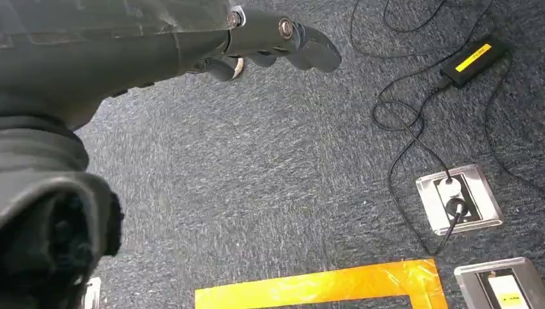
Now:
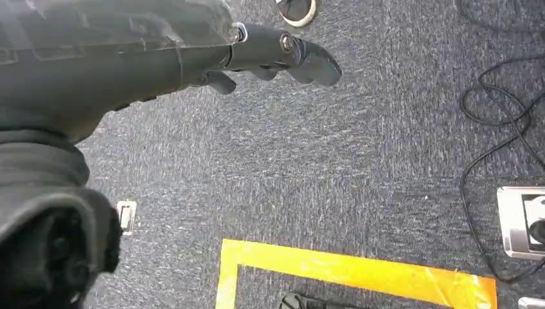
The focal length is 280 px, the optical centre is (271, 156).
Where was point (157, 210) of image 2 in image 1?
[124, 280]
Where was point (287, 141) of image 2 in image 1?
[240, 181]
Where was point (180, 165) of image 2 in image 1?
[142, 227]
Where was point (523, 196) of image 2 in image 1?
[434, 182]
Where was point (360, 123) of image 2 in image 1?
[298, 151]
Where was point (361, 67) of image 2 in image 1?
[290, 103]
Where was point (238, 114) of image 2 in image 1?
[191, 166]
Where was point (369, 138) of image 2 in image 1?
[309, 161]
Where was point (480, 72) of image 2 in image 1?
[380, 91]
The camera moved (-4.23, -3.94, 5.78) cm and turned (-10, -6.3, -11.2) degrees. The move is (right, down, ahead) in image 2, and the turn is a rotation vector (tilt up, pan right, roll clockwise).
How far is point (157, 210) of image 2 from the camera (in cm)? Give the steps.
In image 1: (124, 280)
Lens distortion: small
Corrected for the turn = (124, 280) rotated by (10, 6.3, 11.2) degrees = (153, 196)
Disparity in y = 196 - 210 = -14 px
Pixels from centre = 196 - 156 = 40 px
Depth = (focal length * move down - pixels from centre * move ahead) / disparity = (280 * (-3.94) - 40 * 5.78) / (-14) = (-1103.2 - 231.2) / (-14) = -1334.4 / (-14) = 95.3 cm
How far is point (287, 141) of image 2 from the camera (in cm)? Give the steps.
In image 1: (240, 181)
Lens distortion: small
Corrected for the turn = (240, 181) rotated by (10, 6.3, 11.2) degrees = (271, 129)
Disparity in x = 271 - 287 = -16 px
Pixels from centre = 271 - 271 = 0 px
Depth = (focal length * move right - pixels from centre * move ahead) / disparity = (280 * (-4.23) - 0 * 5.78) / (-16) = (-1184.4 - 0) / (-16) = -1184.4 / (-16) = 74.0 cm
